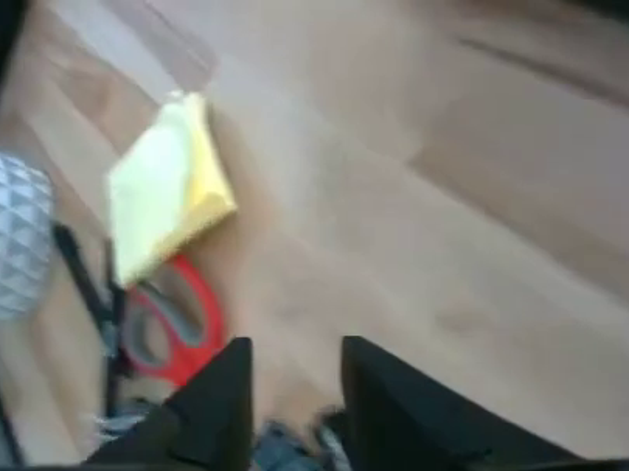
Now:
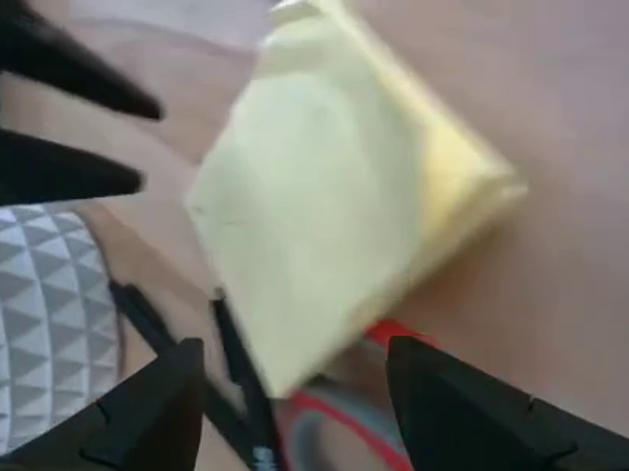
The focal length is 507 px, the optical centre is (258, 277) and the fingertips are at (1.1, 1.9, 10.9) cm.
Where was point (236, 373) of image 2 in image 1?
[109, 284]
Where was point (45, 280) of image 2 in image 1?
[14, 210]
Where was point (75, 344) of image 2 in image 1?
[20, 255]
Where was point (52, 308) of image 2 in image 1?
[13, 229]
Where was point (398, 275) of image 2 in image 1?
[177, 228]
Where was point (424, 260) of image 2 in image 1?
[189, 224]
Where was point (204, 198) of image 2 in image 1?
[117, 181]
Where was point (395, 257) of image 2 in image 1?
[177, 220]
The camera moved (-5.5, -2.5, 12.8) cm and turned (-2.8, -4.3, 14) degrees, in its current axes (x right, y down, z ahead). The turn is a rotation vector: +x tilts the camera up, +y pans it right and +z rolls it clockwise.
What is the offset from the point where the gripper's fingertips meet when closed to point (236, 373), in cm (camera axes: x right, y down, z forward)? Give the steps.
Match in image 1: (109, 284)
Lens distortion: small
Without the rotation = (109, 284) rotated by (2.8, 4.3, -14) degrees = (152, 290)
Parallax in x = 152 - 236 = -84 px
Pixels from centre = 152 - 258 = -106 px
Depth = (focal length * move right - pixels from centre * move ahead) / parallax = (507 * (-5.5) - (-106) * 12.8) / (-84) = (-2788.5 - (-1356.8)) / (-84) = -1431.7 / (-84) = 17.0 cm
Right of the camera = (x - centre x) * depth / focal length = (236 - 258) * 17.0 / 507 = -0.7 cm
Down from the camera = (y - centre y) * depth / focal length = (373 - 277) * 17.0 / 507 = 3.2 cm
Offset = (right, down, depth) - fingertips = (-0.7, 3.2, 17.0) - (1.1, 1.9, 10.9) = (-1.8, 1.3, 6.1) cm
Between the fingers? no
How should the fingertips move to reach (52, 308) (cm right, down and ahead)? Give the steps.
Match in image 1: (13, 229)
Lens distortion: small
Without the rotation = (13, 229) rotated by (2.8, 4.3, -14) degrees = (50, 261)
Parallax in y = 261 - 308 = -47 px
Pixels from centre = 261 - 277 = -16 px
Depth = (focal length * move down - pixels from centre * move ahead) / parallax = (507 * (-2.5) - (-16) * 12.8) / (-47) = (-1267.5 - (-204.8)) / (-47) = -1062.7 / (-47) = 22.6 cm
Right of the camera = (x - centre x) * depth / focal length = (52 - 258) * 22.6 / 507 = -9.2 cm
Down from the camera = (y - centre y) * depth / focal length = (308 - 277) * 22.6 / 507 = 1.4 cm
Offset = (right, down, depth) - fingertips = (-9.2, 1.4, 22.6) - (1.1, 1.9, 10.9) = (-10.3, -0.5, 11.7) cm
Between the fingers? no
